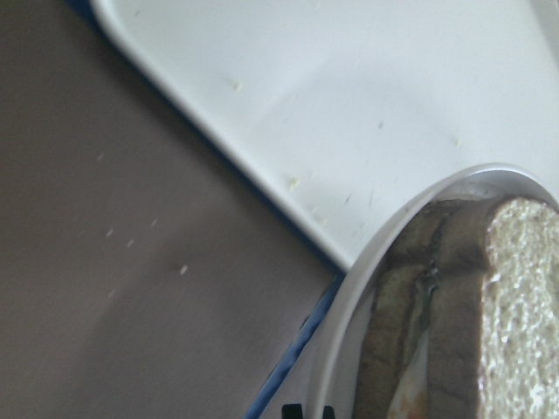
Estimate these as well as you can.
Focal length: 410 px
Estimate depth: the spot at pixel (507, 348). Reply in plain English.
Its depth is about 134 mm.

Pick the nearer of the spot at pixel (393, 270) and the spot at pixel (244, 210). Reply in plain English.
The spot at pixel (393, 270), it seems.

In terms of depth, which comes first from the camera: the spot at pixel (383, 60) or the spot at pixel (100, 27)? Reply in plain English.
The spot at pixel (100, 27) is nearer.

